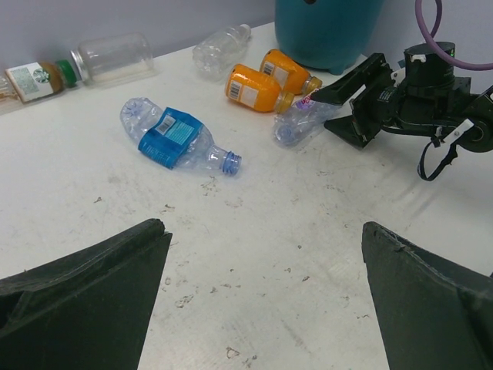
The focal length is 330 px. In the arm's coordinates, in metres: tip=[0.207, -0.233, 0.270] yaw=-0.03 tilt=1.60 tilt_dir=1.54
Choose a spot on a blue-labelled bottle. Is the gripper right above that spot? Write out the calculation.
Blue-labelled bottle: at (170, 135)
Where the gripper would land: (238, 368)
Error right in the picture ≈ -0.129 m
Error up in the picture ≈ 0.311 m
Picture right, in the arm's axes = (cos(yaw), sin(yaw)) = (cos(-0.03), sin(-0.03)) = (1.000, -0.030)
Picture up, in the arm's axes = (-sin(yaw), cos(yaw)) = (0.030, 1.000)
Move = error right × picture right + error up × picture up = -0.129 × (1.000, -0.030) + 0.311 × (0.030, 1.000) = (-0.120, 0.315) m
Goal = tip + move = (0.207, -0.233) + (-0.120, 0.315) = (0.087, 0.082) m
Length of the move = √((-0.120)² + 0.315²) = 0.337 m
Lined up (within 0.02 m)? 0.337 ≥ 0.02, so no
